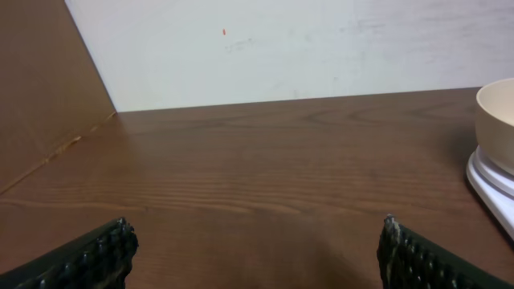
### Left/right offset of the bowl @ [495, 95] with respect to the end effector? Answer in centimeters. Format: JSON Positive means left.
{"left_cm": -28.9}

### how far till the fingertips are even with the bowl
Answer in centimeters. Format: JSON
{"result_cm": 24.0}

